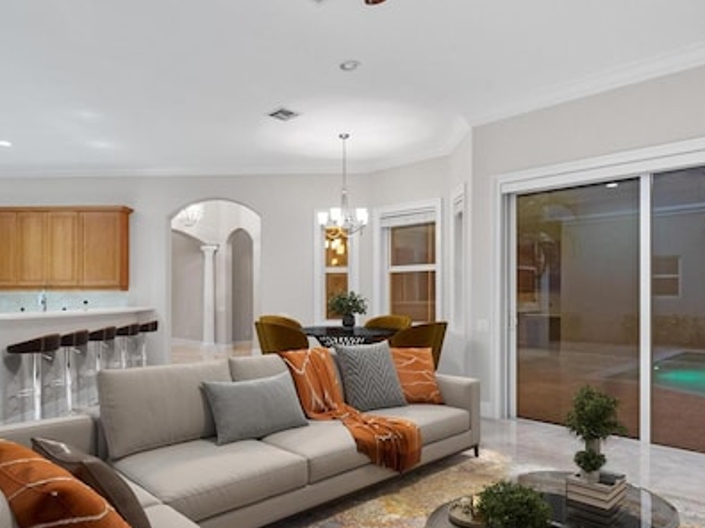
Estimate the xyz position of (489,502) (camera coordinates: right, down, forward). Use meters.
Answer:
(0.47, 0.83, 1.89)

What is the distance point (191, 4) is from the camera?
3315 millimetres

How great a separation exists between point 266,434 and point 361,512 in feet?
2.18

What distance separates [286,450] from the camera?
275cm

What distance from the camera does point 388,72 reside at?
4.50m

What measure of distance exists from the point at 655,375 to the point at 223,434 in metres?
3.52

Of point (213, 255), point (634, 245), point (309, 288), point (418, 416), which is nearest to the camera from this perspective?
point (418, 416)

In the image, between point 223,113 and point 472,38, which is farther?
point 223,113

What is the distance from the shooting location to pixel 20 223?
23.1 feet

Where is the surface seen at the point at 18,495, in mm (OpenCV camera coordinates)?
(-785, 543, 1172)

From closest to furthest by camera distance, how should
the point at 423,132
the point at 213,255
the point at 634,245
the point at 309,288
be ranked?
the point at 634,245, the point at 423,132, the point at 309,288, the point at 213,255

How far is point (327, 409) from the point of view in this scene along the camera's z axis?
11.2 ft

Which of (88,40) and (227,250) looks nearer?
(88,40)

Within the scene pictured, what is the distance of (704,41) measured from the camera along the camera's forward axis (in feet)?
13.5

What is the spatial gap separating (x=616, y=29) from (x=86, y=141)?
5.33 meters

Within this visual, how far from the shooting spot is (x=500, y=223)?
5339mm

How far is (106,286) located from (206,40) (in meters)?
4.53

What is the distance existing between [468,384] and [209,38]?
3027 mm

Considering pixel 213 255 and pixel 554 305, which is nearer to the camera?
pixel 554 305

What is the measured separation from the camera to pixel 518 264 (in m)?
5.37

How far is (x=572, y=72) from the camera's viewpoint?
4.60 m

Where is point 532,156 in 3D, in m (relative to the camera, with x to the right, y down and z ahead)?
(1.59, -0.96, 5.11)

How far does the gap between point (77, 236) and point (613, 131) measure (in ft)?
20.9
